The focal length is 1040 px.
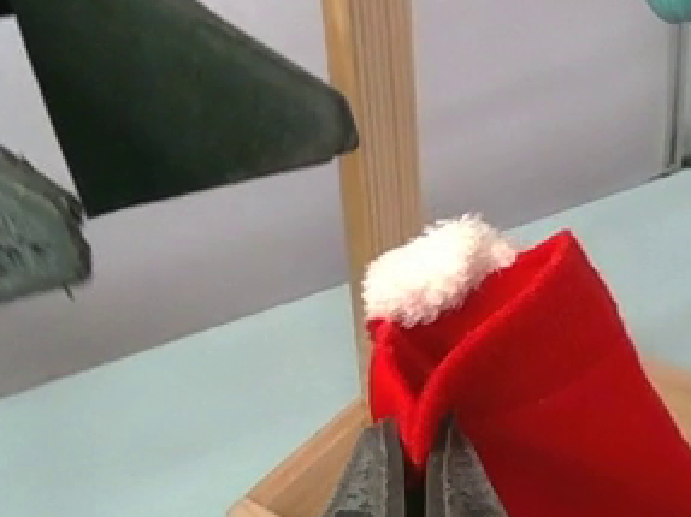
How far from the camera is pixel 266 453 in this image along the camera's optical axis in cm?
67.1

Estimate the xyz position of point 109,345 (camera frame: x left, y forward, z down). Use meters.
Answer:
(0.186, 0.844, 0.070)

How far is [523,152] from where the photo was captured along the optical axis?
905 mm

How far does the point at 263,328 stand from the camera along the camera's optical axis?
2.572ft

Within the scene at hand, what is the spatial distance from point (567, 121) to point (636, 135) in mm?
82

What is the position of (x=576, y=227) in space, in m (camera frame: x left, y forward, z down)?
(-0.190, 0.840, -0.025)

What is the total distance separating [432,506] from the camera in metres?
0.109

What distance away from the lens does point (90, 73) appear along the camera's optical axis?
249 mm

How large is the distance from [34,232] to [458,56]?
71.8 cm

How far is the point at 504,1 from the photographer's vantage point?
82.7 cm

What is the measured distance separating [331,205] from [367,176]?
0.338 metres

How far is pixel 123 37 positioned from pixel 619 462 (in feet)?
0.489

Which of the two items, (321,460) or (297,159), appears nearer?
(297,159)

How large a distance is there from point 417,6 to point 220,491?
394 millimetres

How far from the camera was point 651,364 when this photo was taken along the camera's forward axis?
2.029 ft

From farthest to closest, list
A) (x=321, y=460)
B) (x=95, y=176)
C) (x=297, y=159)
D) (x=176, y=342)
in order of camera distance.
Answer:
(x=176, y=342)
(x=321, y=460)
(x=95, y=176)
(x=297, y=159)

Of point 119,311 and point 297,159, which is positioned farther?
point 119,311

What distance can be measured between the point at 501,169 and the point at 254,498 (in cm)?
43.9

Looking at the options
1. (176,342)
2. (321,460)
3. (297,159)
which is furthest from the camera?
(176,342)

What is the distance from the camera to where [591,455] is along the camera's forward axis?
15.5 centimetres

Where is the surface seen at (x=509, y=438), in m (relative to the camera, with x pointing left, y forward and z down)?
(-0.024, 0.146, 0.026)

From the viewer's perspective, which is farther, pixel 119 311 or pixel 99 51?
pixel 119 311

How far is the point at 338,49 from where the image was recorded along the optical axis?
19.08 inches
